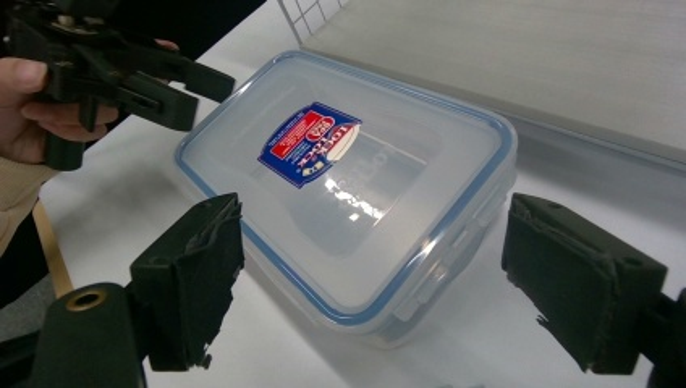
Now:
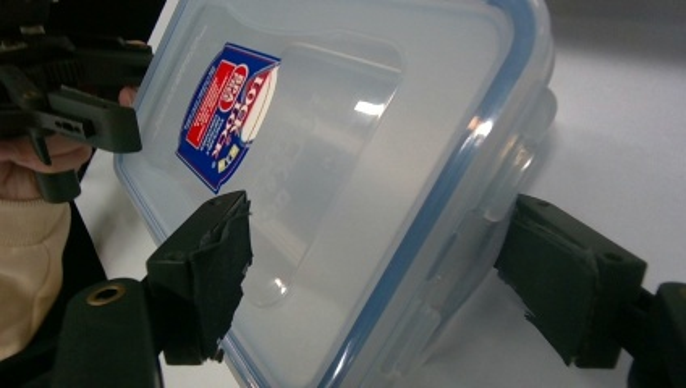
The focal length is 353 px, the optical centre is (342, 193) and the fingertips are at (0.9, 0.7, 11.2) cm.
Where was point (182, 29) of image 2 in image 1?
[268, 82]
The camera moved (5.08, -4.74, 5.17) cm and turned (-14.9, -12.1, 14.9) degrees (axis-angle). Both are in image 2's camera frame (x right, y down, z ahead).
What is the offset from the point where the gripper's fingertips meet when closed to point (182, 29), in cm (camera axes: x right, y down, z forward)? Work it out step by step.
Match in image 1: (268, 82)
Lens distortion: small
Without the rotation = (268, 82) rotated by (14.9, 12.1, -14.9) degrees = (298, -8)
Shift in x = 298 - 182 = 116 px
Pixels from centre = 298 - 342 = -44 px
Depth = (focal length * move right - pixels from centre * move ahead) / shift = (353 * 5.08 - (-44) * 5.17) / 116 = (1793.24 - (-227.48)) / 116 = 2020.72 / 116 = 17.4 cm
Right of the camera ≈ -8.0 cm
Down from the camera ≈ -8.2 cm
From the fingertips = (right, down, depth) - fingertips = (-8.0, -8.2, 17.4) - (0.9, 0.7, 11.2) = (-8.9, -8.9, 6.2) cm
If I closed now, would that point be between the fingertips? no
